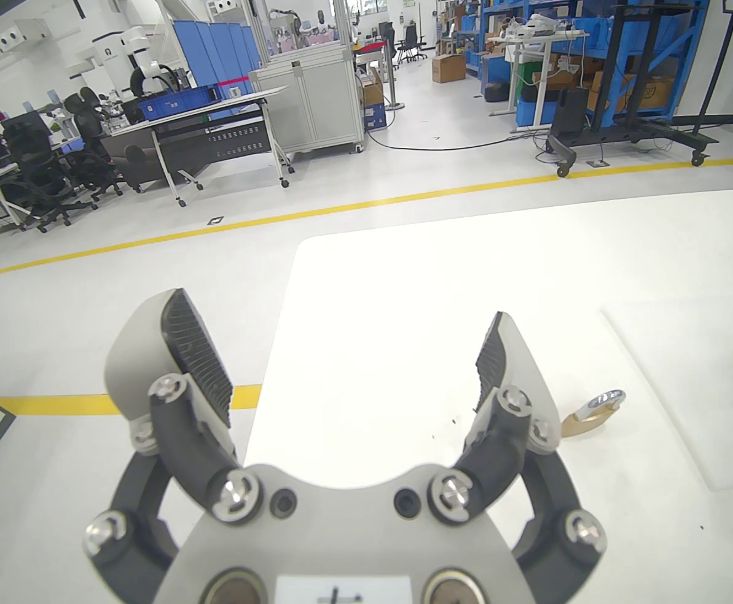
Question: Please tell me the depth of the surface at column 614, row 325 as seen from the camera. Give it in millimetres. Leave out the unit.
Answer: 332

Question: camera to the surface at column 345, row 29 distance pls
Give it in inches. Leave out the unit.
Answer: 98.9

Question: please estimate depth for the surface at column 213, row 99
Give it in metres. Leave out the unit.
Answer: 2.525

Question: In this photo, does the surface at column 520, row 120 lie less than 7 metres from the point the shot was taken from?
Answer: yes

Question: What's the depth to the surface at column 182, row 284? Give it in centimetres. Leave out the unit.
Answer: 192.6

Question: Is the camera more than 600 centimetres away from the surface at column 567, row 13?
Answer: no

